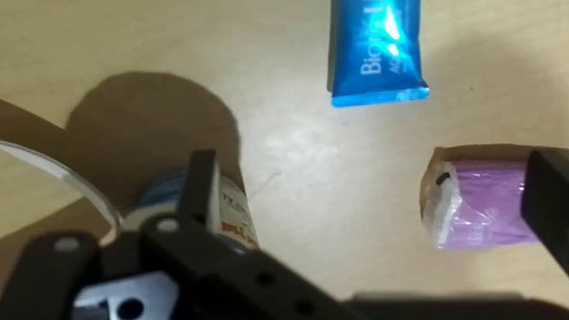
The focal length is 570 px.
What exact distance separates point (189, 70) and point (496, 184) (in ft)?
0.659

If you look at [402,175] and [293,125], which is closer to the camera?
[293,125]

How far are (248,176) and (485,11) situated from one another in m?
0.171

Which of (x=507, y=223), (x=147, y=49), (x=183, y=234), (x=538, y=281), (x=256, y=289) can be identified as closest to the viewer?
(x=256, y=289)

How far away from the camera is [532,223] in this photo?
0.162 m

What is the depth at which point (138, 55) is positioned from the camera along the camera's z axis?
309 millimetres

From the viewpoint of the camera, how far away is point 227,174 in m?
0.359

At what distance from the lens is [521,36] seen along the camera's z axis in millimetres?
328

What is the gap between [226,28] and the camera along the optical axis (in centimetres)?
30.7

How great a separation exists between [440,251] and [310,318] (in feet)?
1.139

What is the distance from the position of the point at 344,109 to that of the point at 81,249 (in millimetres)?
253

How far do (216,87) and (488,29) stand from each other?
0.160 metres

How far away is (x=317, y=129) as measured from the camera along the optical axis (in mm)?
349

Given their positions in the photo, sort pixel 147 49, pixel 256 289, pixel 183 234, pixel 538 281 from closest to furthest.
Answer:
1. pixel 256 289
2. pixel 183 234
3. pixel 147 49
4. pixel 538 281

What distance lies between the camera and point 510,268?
0.429m

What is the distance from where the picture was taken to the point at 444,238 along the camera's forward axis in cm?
37.6

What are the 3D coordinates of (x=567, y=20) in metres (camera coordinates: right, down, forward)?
(0.162, -0.080, 0.326)

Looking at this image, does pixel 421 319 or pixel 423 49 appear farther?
pixel 423 49

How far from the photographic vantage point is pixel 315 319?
8.5cm

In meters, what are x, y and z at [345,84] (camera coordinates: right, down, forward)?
(0.035, -0.043, 0.320)

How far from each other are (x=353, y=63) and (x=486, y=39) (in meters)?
0.082

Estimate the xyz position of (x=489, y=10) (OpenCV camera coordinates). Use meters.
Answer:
(0.115, -0.084, 0.318)

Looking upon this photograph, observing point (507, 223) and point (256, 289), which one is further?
point (507, 223)
